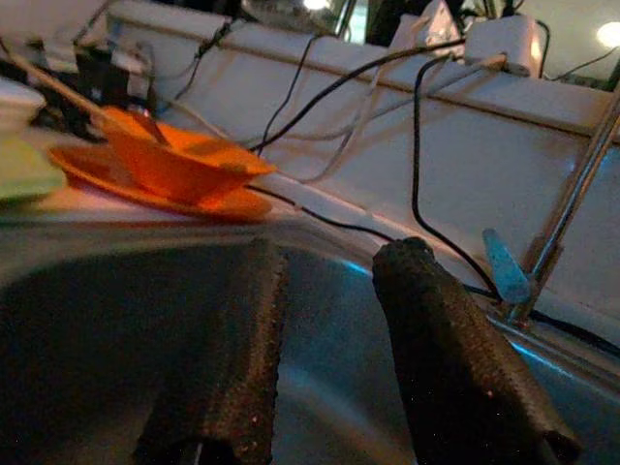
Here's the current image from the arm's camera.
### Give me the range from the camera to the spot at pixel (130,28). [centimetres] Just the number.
80.1

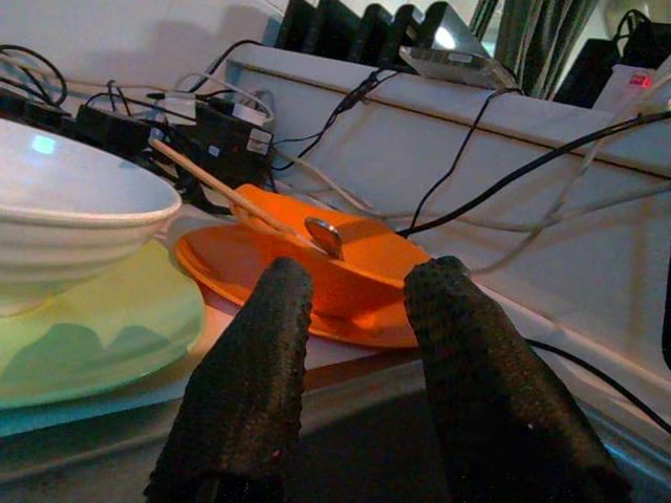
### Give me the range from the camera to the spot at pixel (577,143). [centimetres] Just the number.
35.3

